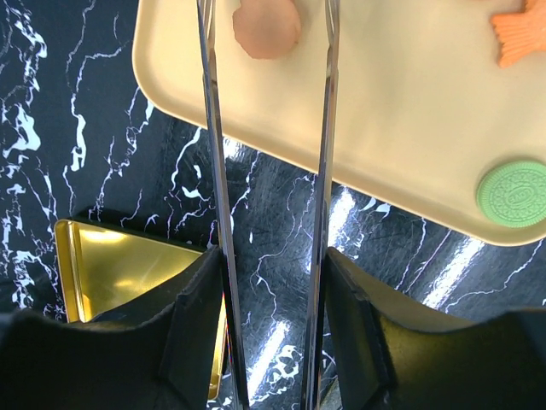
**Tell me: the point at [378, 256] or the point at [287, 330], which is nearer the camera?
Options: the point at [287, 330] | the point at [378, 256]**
the point at [378, 256]

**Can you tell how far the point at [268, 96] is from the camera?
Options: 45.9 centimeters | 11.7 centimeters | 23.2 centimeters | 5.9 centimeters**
23.2 centimeters

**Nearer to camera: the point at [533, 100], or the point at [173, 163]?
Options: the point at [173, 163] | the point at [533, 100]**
the point at [533, 100]

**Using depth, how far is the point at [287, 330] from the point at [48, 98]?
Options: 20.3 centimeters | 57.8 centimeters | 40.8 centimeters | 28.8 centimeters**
28.8 centimeters

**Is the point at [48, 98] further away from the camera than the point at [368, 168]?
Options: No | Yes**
Yes

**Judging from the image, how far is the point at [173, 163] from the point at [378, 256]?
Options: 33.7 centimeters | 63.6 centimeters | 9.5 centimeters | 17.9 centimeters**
17.9 centimeters

